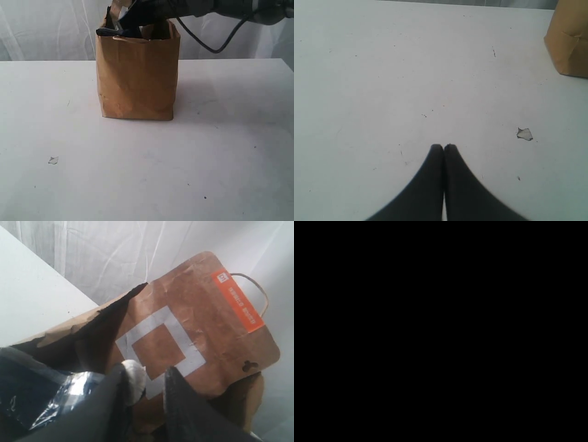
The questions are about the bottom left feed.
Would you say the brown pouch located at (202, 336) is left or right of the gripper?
Right.
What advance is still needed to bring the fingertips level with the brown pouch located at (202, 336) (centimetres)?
9.1 cm.
